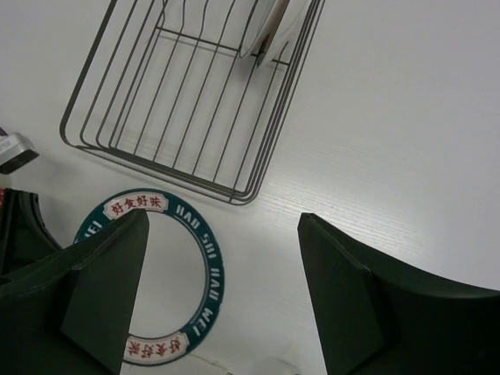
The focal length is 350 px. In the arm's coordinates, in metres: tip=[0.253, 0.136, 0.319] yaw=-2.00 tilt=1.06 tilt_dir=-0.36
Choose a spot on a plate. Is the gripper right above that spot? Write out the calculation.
Plate: pixel (261, 30)
Going straight down, the gripper lands at: (253, 231)
Offset right in the picture: about 0.020 m
Offset up in the picture: about 0.211 m
Picture right, in the arm's axes = (cos(yaw), sin(yaw)) = (cos(-2.00), sin(-2.00)) = (-0.416, -0.909)
Picture up, in the arm's axes = (-sin(yaw), cos(yaw)) = (0.909, -0.416)
Move = offset right * picture right + offset up * picture up = 0.020 * (-0.416, -0.909) + 0.211 * (0.909, -0.416) = (0.183, -0.106) m
Goal = tip + move = (0.253, 0.136) + (0.183, -0.106) = (0.436, 0.030) m
Distance to move = sqrt(0.183^2 + (-0.106)^2) = 0.211 m
Lined up (within 0.02 m)? 0.211 >= 0.02, so no
